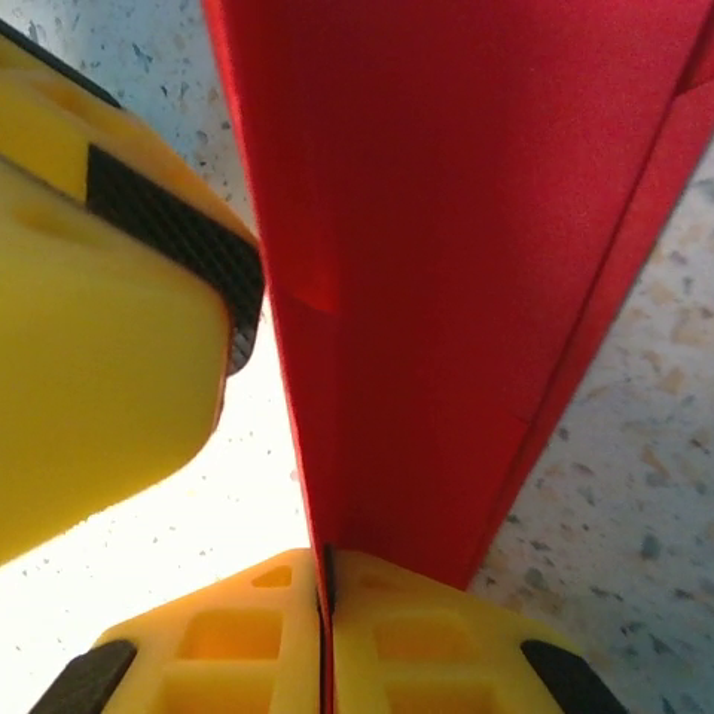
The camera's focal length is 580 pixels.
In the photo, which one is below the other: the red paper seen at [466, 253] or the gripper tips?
The gripper tips

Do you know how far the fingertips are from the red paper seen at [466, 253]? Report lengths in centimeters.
Roughly 5.5 cm

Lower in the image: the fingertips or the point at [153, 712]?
The point at [153, 712]

